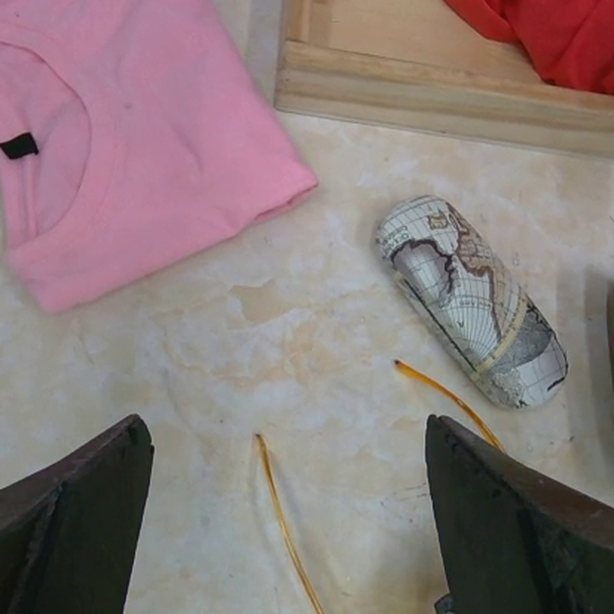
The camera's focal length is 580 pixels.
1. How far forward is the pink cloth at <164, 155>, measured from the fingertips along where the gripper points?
25.4 centimeters.
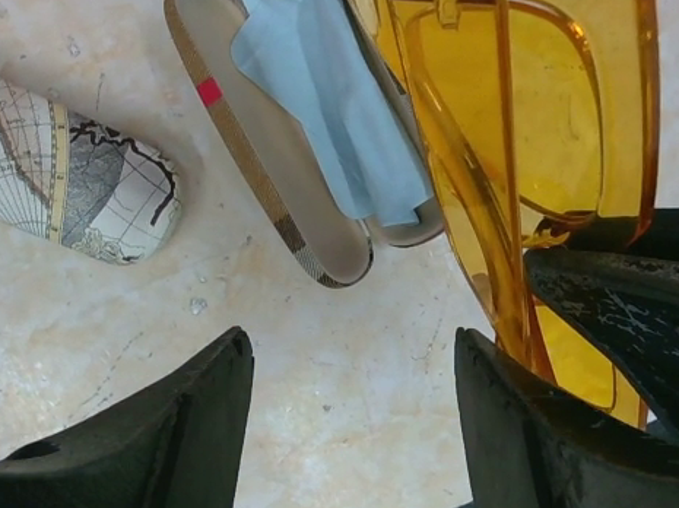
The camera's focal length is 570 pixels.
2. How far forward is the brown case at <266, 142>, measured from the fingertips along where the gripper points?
13.5 centimeters.
